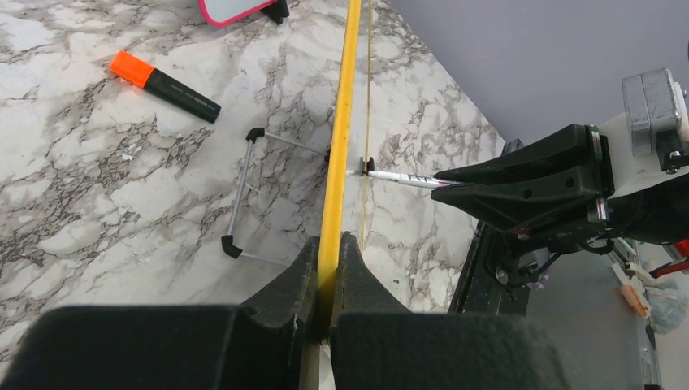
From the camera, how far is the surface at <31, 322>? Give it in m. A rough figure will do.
Close to 0.24 m.

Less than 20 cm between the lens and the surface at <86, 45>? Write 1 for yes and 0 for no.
0

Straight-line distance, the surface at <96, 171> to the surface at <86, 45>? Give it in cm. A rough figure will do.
It comes to 13 cm.

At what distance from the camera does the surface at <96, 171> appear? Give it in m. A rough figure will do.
About 0.30 m.

